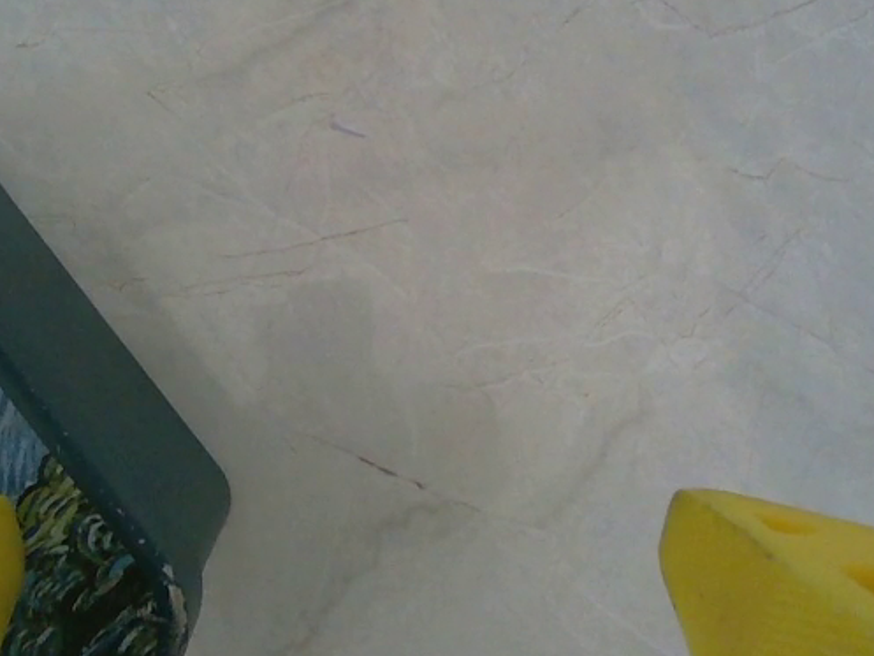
is the tin at (46,373) more right than the gripper fingers
No.
Project the fingertip-to-tin at (46,373) vector onto the approach axis: how long is it? Roughly is fine.
2cm.
